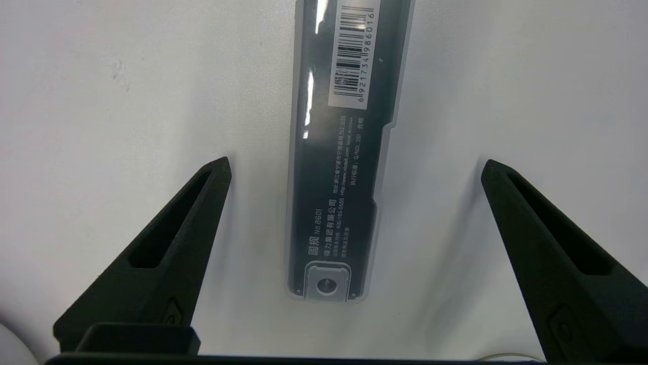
1. What's the depth of the pack located at <334, 178> in this frame? Use inches.
Roughly 4.8 inches.
2. Can you tell how far the surface at <240, 169> is from the camera? Use inches.
It's roughly 5.5 inches from the lens.
3. What depth does the camera see the surface at <216, 122> at? Use inches.
I'd estimate 5.2 inches.
4. Tell me the distance between the pack located at <334, 178> and the surface at <518, 232>. Use inches.
That's roughly 2.4 inches.
